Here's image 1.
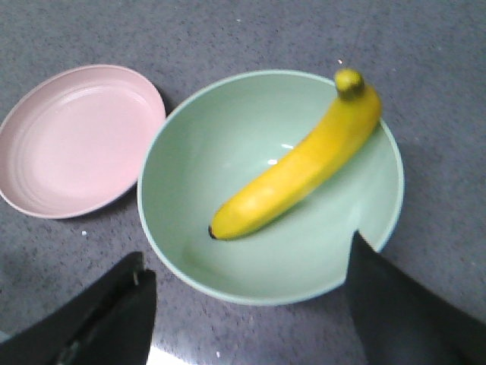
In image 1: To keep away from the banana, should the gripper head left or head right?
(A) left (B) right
A
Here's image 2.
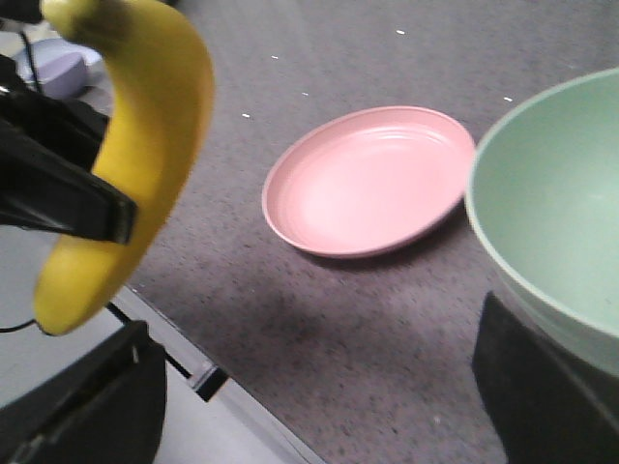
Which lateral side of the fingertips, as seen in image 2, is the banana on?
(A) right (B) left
B
